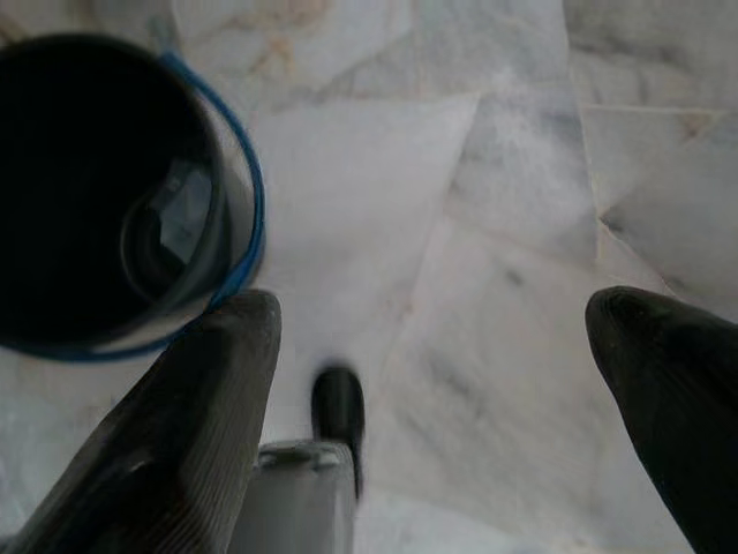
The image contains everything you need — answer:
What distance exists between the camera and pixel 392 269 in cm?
65.4

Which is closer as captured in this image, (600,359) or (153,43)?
(600,359)

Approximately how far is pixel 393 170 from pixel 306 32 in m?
0.242

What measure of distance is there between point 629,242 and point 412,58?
40.8 cm

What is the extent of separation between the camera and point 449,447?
63.7 centimetres

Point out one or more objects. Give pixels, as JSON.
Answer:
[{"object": "bin", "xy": [110, 195]}]

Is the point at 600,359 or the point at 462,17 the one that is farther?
the point at 462,17

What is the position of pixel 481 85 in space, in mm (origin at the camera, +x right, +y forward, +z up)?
(167, 672, 274)

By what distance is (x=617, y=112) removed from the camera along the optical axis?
0.670 metres

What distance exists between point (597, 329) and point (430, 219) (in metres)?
0.571

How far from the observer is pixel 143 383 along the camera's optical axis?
0.068m

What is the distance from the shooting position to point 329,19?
26.77 inches

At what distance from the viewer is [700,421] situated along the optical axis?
6.6cm

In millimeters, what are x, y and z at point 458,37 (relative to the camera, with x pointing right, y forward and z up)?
(134, 677, 348)

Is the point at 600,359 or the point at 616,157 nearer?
the point at 600,359

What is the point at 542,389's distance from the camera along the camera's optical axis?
644mm

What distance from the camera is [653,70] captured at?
67.5 cm

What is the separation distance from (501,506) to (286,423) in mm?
313
